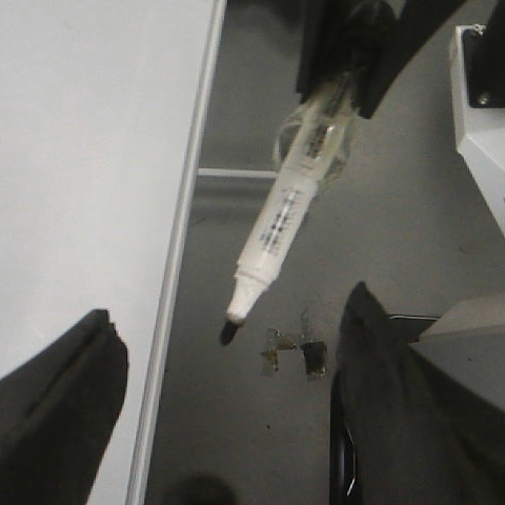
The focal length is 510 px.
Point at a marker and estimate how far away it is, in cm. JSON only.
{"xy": [316, 158], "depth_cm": 18.3}
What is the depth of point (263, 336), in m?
1.135
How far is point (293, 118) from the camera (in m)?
0.201
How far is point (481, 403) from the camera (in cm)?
7.8
